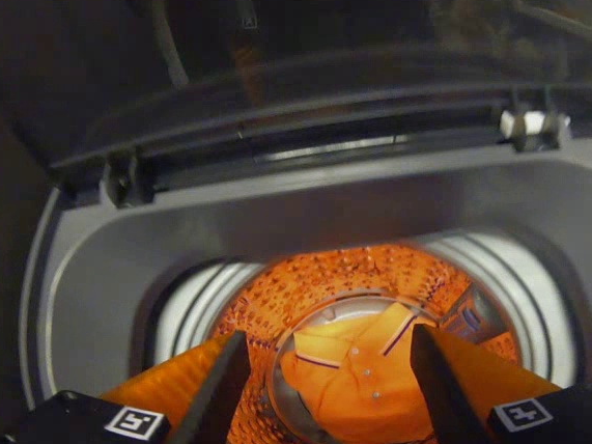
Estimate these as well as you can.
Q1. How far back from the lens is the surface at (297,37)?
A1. 14.3 cm.

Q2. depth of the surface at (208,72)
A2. 16.0 cm.

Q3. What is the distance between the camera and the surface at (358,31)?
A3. 13.8 cm.

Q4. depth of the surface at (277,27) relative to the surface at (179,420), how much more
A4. 6.1 cm.

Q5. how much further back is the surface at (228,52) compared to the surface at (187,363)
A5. 3.3 cm.

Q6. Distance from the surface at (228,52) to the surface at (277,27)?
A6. 3.0 cm.

